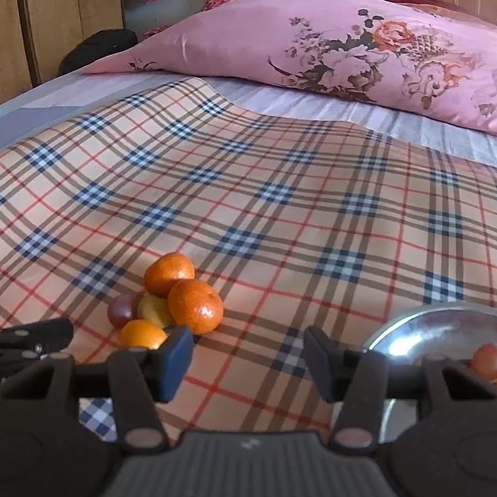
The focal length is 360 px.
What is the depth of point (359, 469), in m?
0.048
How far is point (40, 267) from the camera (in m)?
0.318
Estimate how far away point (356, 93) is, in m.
0.683
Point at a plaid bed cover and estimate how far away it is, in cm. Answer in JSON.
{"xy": [338, 227], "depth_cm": 36.2}
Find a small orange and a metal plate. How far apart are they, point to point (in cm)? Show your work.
Small orange: pixel (195, 304), depth ≈ 25.3 cm
Metal plate: pixel (447, 330), depth ≈ 23.8 cm
Difference in the image plane ≈ 19.1 cm
Depth difference = 25.3 − 23.8 = 1.5 cm
Straight-line distance = √(difference in the image plane² + depth difference²) = √(19.1² + 1.5²) = 19.2 cm
